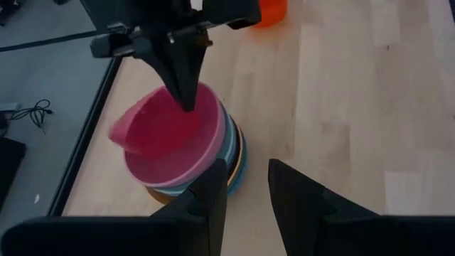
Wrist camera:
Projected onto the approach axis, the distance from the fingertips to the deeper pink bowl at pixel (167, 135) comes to 19.1 centimeters.
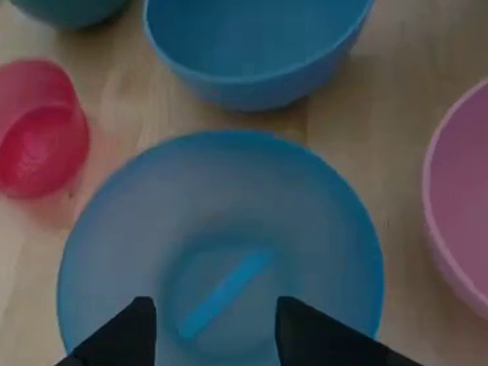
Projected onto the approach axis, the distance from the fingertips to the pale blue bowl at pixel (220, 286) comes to 15.4 centimeters.
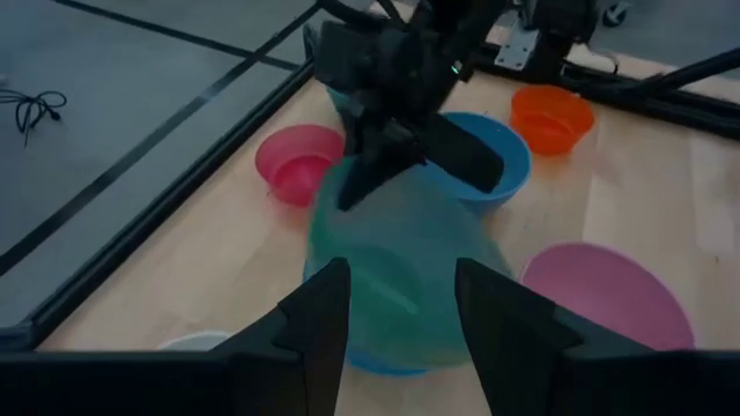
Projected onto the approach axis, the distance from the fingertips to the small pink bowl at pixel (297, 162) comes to 42.0 centimeters.
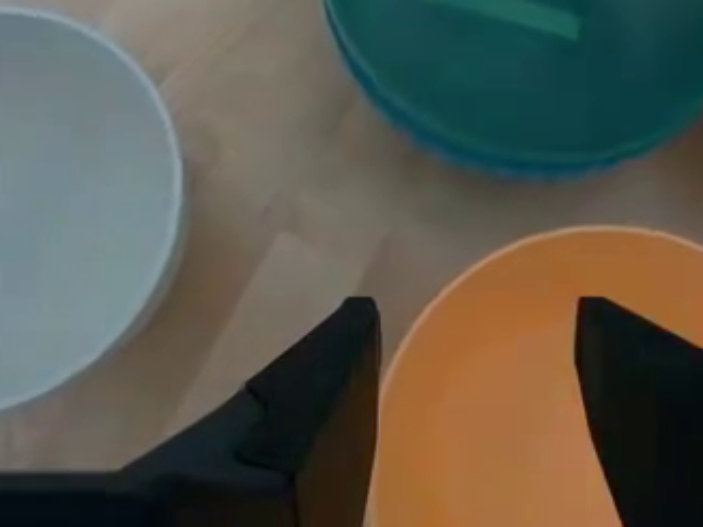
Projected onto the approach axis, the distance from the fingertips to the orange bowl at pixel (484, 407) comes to 15.1 centimeters.
